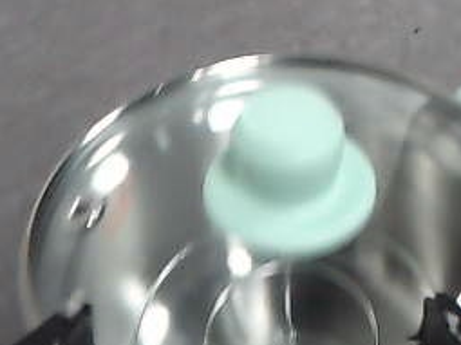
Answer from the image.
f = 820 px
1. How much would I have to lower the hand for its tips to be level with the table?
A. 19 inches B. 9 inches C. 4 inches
B
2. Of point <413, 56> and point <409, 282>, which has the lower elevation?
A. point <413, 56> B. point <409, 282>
A
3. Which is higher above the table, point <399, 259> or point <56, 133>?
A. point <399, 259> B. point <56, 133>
A
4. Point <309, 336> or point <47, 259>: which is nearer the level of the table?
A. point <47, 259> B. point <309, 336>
B
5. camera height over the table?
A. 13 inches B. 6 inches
A
